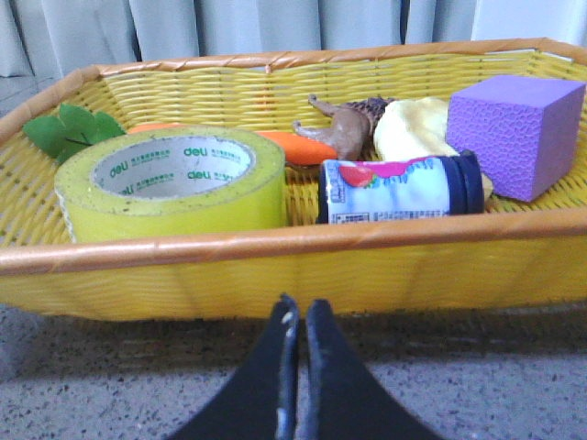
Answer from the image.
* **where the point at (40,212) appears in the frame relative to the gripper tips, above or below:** Above.
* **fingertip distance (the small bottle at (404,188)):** 12 cm.
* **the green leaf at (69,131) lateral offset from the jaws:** 14 cm left.
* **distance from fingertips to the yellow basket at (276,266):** 4 cm.
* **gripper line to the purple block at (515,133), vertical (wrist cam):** 2 cm up.
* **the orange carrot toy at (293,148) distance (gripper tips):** 20 cm.
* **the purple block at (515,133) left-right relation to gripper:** Right.
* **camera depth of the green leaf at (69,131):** 29 cm.
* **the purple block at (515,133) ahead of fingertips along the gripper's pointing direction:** 16 cm.
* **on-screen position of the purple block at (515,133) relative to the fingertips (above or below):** Above.
